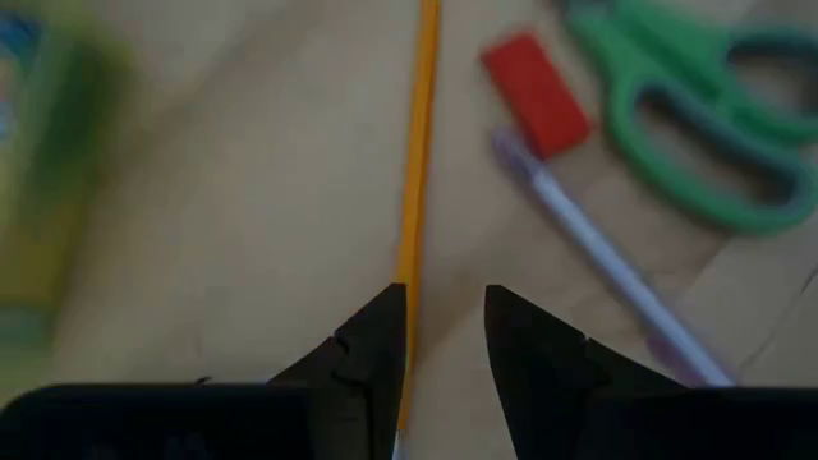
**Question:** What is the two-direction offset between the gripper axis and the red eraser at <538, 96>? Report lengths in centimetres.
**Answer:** 3.6 centimetres right, 5.1 centimetres up

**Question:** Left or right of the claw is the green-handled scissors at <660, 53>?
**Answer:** Right

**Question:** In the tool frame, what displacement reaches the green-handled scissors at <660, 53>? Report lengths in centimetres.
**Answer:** 7.8 centimetres right, 6.6 centimetres up, 6.3 centimetres forward

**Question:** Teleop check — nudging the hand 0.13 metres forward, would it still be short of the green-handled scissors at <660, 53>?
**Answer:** No

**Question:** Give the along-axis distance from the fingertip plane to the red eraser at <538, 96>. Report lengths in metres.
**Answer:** 0.061 metres

